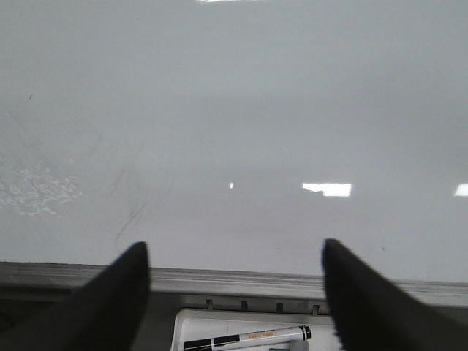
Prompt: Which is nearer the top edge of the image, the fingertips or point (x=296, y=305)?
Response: The fingertips

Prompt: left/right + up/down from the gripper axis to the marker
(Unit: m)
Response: Right by 0.054 m; down by 0.246 m

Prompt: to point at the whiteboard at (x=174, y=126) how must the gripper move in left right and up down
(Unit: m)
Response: Left by 0.049 m; up by 0.001 m

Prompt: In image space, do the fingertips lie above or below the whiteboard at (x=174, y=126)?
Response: Below

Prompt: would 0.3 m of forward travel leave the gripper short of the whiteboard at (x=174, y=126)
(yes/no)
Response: No

